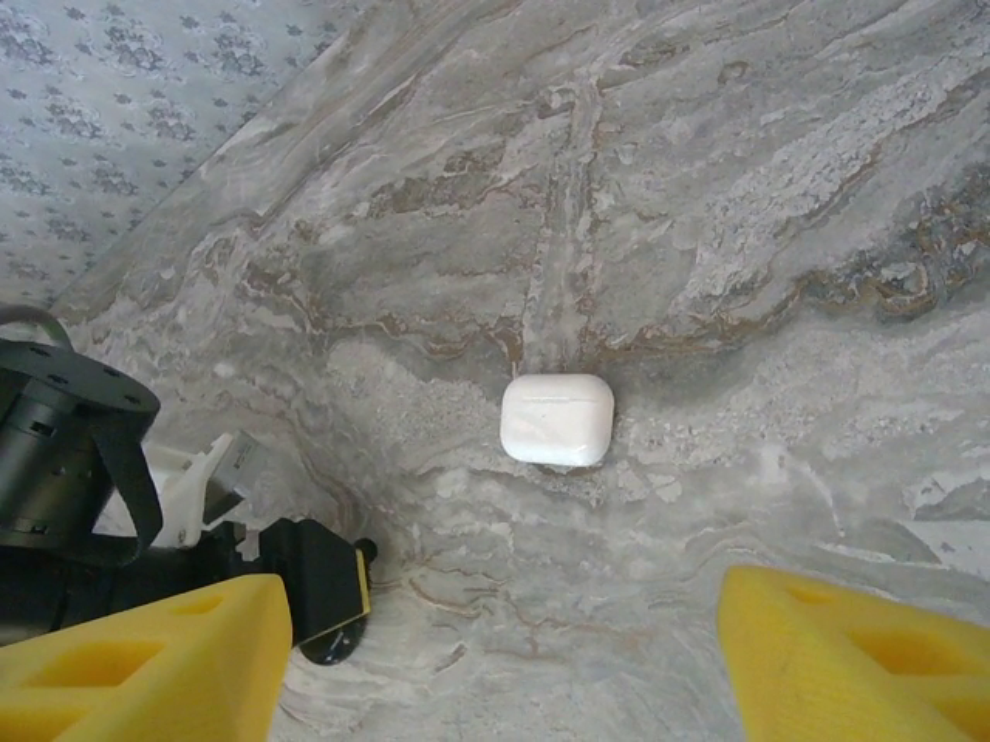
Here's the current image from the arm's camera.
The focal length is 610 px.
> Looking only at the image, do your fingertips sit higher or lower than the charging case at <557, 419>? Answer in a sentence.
The fingertips are lower in the image.
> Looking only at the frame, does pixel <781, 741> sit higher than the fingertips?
No.
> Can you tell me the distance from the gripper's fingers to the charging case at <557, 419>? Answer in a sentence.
From the fingertips, the distance to the charging case at <557, 419> comes to 7.9 in.
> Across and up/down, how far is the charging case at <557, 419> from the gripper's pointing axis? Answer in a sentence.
Aligning the claw with the charging case at <557, 419> in the gripper's frame takes 1.1 in right and 3.0 in down.
